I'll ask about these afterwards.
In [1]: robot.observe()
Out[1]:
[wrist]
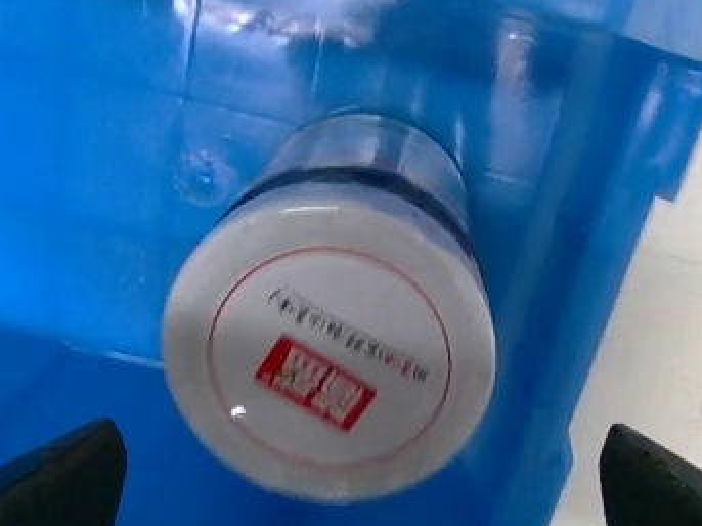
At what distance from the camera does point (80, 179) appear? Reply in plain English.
Around 24.0 cm.

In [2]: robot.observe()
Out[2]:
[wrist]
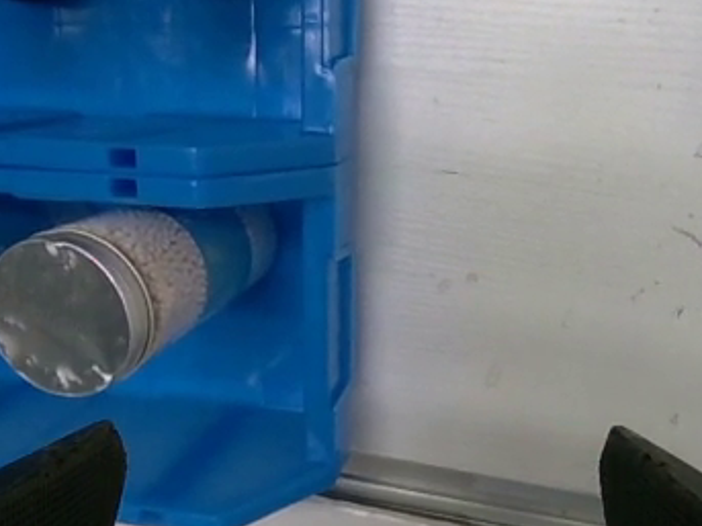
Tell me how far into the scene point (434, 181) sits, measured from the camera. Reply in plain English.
I'd say 39.1 cm.

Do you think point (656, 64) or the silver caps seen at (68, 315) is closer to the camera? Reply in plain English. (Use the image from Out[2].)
The nearer one is the silver caps seen at (68, 315).

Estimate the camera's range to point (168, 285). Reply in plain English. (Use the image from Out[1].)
I'd say 24.8 cm.

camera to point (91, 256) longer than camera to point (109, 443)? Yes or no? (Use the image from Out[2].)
yes

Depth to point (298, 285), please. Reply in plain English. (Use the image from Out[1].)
It's roughly 14.0 cm from the lens.

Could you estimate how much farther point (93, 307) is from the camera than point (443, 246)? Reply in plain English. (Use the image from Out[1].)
Around 11.5 cm, I think.

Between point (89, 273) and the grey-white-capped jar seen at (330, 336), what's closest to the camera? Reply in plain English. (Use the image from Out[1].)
It looks like the grey-white-capped jar seen at (330, 336) is nearer.

